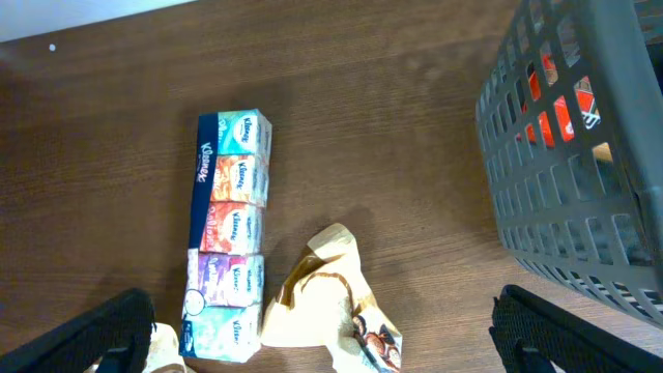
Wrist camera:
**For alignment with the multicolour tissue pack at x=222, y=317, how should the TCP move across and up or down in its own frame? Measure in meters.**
Shift 0.112 meters left and 0.197 meters down.

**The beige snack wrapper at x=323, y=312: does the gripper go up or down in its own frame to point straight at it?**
The gripper should go down.

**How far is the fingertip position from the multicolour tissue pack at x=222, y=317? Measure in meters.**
0.287 meters.

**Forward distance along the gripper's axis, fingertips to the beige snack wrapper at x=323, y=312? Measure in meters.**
Looks like 0.189 meters.

